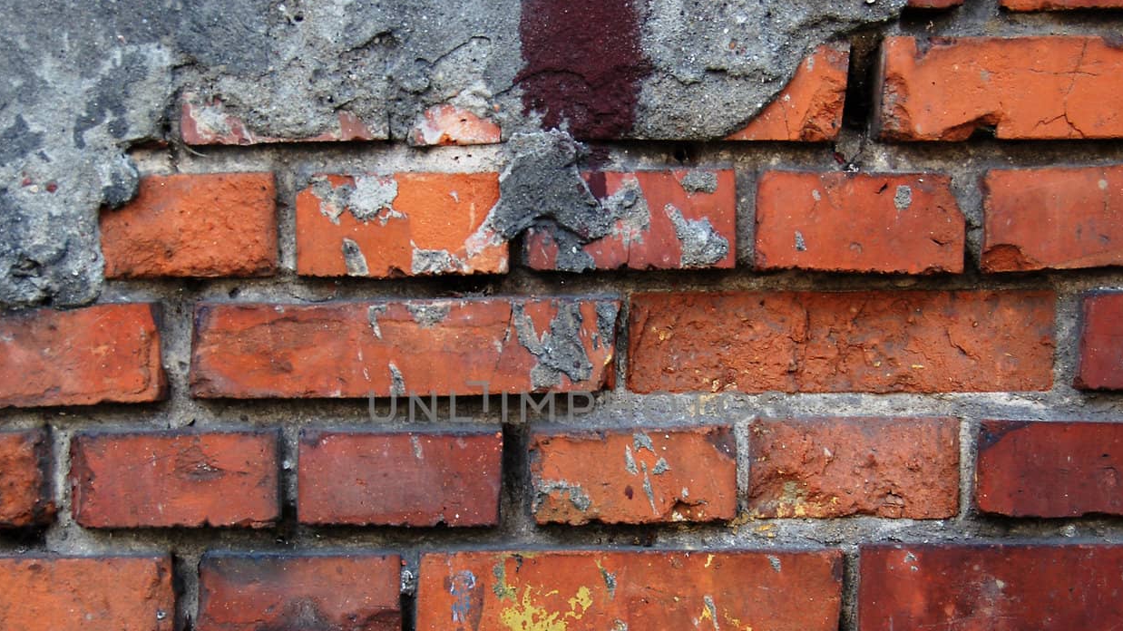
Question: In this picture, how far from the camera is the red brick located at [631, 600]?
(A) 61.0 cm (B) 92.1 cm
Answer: (A)

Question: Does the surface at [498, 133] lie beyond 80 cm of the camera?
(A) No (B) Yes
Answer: (A)

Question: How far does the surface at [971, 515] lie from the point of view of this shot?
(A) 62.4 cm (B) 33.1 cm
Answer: (A)

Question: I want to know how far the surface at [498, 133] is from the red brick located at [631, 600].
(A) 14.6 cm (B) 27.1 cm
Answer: (B)

